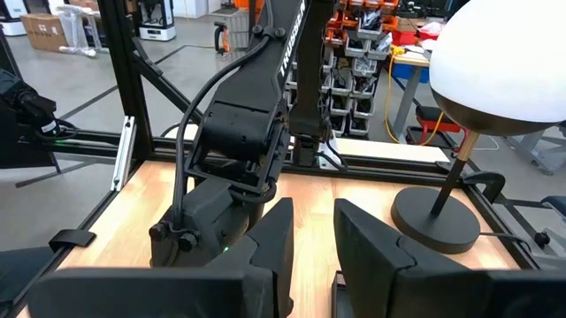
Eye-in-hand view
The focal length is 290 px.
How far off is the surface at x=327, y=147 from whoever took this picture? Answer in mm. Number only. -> 645
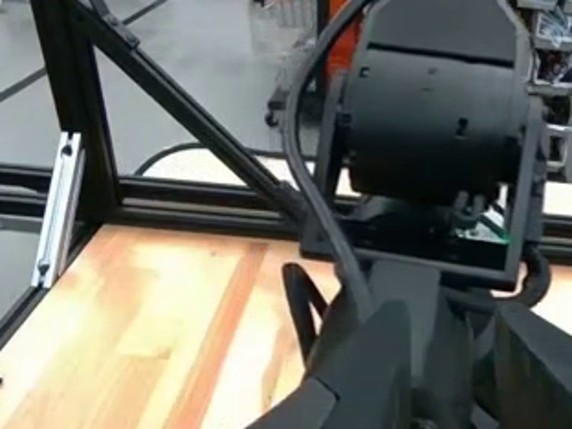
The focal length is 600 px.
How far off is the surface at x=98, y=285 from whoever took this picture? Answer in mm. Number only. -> 588
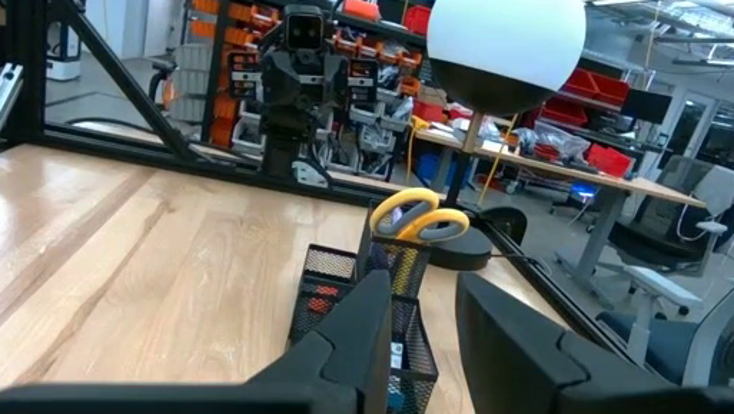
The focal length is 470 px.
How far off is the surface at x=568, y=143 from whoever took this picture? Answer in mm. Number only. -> 2669
